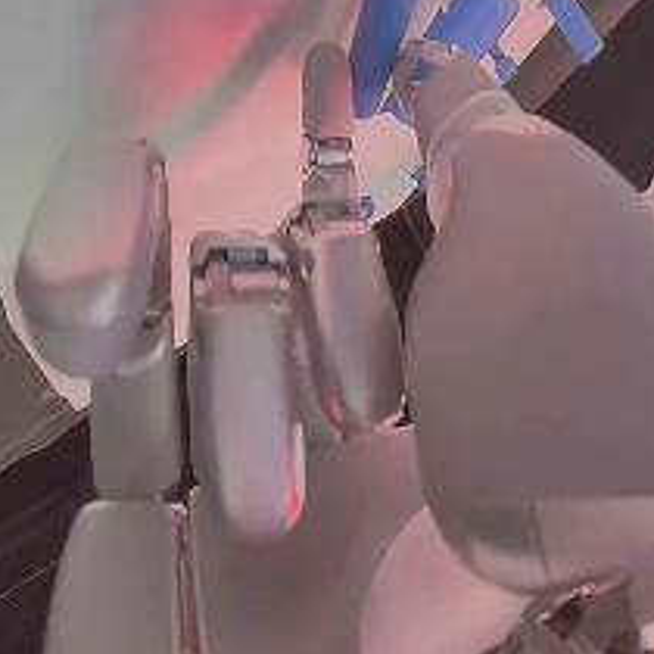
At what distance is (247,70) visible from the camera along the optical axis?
0.118m

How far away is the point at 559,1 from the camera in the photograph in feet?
0.544

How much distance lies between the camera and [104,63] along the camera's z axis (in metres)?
0.087

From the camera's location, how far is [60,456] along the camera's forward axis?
753 mm

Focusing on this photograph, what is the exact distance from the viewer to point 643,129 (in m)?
0.494

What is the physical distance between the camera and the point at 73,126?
0.320ft

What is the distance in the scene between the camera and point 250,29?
0.341 ft

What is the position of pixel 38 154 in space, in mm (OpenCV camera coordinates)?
(-80, -32, 98)

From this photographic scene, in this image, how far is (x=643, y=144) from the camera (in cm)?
50.6

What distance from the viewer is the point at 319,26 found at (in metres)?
0.117
